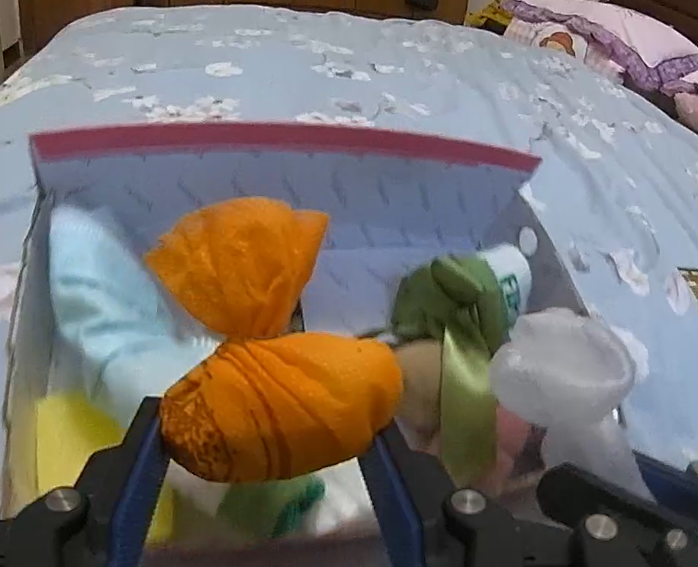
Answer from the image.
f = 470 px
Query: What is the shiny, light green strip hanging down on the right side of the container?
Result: It looks like a satin ribbon.
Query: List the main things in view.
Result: Gripper, orange bundle, open box, soft colorful items, floral bedspread, pillow
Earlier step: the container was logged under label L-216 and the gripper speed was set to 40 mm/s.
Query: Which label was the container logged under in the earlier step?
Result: The container was logged under label L-216.
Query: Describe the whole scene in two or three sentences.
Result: A gripper with dark jaws holds an orange cloth-like bundle over an open box with a pink rim. Inside the box are soft-looking items in pale blue, yellow, green and white. The box sits on a bed with a light blue floral cover, and there is a pillow with a purple ruffle in the background.
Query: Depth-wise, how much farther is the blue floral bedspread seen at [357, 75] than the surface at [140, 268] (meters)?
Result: 0.473
